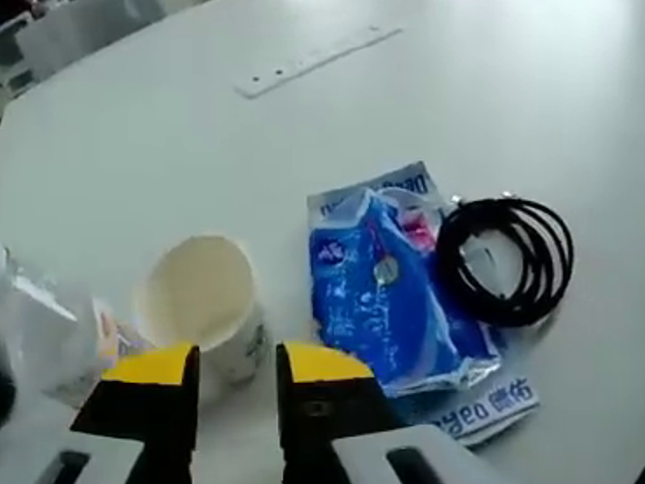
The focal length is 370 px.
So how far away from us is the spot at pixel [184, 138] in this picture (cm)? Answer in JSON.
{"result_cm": 39.9}
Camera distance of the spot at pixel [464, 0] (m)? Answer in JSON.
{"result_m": 0.585}
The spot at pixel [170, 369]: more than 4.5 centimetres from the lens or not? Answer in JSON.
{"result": true}
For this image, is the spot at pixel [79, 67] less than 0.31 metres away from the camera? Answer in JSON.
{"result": false}
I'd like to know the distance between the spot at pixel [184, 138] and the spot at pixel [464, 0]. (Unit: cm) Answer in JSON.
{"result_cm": 60.8}
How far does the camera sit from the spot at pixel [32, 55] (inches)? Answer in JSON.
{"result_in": 26.3}
